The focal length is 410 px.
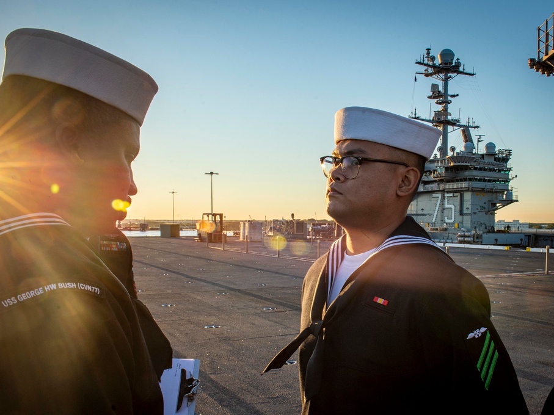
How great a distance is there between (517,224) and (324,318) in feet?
182

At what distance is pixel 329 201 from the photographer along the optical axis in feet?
8.82

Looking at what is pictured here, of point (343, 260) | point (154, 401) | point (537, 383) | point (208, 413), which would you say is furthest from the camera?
point (537, 383)

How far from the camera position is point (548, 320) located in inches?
303

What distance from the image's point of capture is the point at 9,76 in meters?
1.29

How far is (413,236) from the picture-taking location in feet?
7.65

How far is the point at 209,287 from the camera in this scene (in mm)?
10991

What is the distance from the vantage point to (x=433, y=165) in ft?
146

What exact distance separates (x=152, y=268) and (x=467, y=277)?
49.2 feet

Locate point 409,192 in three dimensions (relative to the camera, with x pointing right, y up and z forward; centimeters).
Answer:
(83, 9, 261)

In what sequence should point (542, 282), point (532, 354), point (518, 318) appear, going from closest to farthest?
point (532, 354)
point (518, 318)
point (542, 282)

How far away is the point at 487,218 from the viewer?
41235mm

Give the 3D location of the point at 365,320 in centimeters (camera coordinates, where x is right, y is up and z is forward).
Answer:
(44, -56, 205)

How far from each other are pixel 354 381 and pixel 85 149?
5.26 feet

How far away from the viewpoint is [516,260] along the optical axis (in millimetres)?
21173

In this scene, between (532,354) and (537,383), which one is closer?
(537,383)

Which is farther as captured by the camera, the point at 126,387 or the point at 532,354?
the point at 532,354

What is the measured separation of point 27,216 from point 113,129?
0.39m

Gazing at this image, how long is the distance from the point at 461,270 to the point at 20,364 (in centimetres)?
192

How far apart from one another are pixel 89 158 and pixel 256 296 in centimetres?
884

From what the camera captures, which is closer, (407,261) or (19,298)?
(19,298)

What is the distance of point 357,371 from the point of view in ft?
6.63

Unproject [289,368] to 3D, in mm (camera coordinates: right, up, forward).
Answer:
(150, -1977, 5045)
